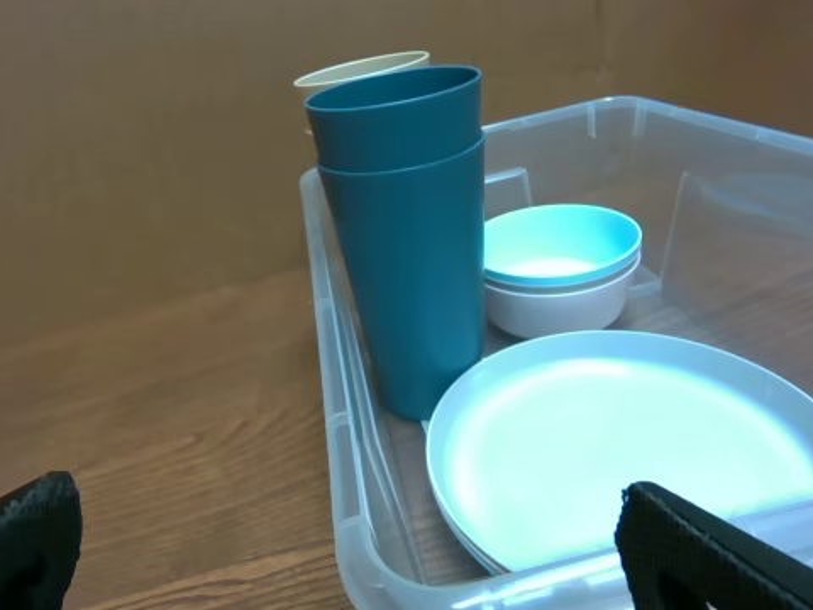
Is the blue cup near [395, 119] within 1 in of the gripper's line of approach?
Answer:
No
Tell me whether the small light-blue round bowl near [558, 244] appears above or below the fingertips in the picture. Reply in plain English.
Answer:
In the picture, the small light-blue round bowl near [558, 244] is above the fingertips.
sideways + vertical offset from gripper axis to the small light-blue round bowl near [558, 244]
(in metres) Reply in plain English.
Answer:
In the gripper frame, pointing the fingers straight at the small light-blue round bowl near [558, 244] calls for a shift of 0.162 m to the right and 0.076 m down.
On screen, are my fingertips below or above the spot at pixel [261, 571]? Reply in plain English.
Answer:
The fingertips appear above the spot at pixel [261, 571] in the shot.
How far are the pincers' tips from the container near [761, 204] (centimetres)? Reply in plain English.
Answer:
The distance from the fingertips to the container near [761, 204] is 35.2 cm.
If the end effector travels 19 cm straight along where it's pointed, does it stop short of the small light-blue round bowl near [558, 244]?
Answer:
Yes
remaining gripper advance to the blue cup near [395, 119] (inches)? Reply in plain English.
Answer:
Looking down the gripper's axis, the fingertips are behind the blue cup near [395, 119] by 7.2 in.
